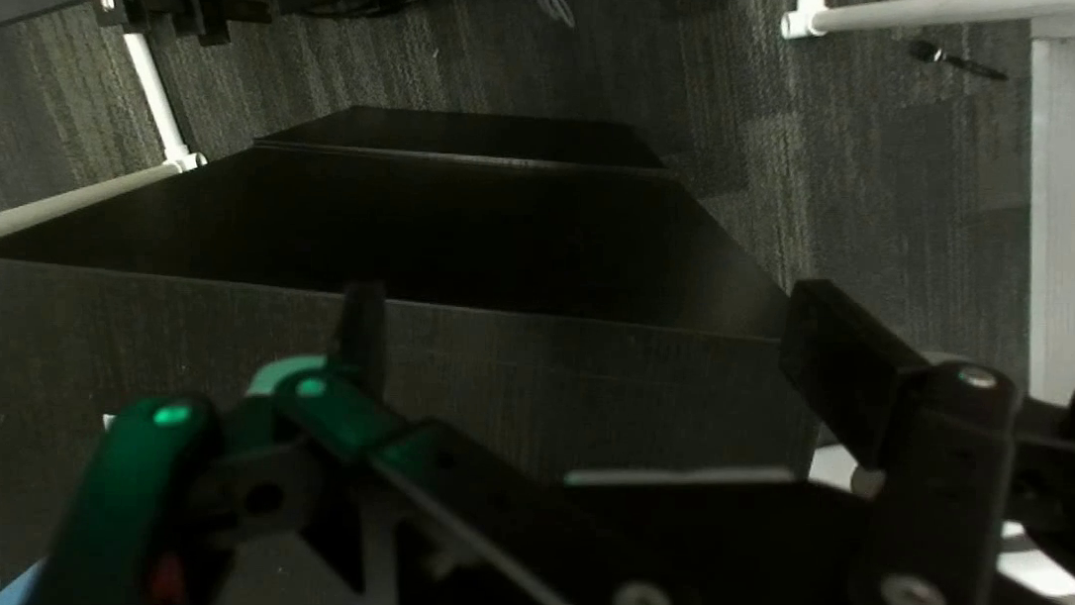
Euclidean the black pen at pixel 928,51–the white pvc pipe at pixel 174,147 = 53.3 inches.
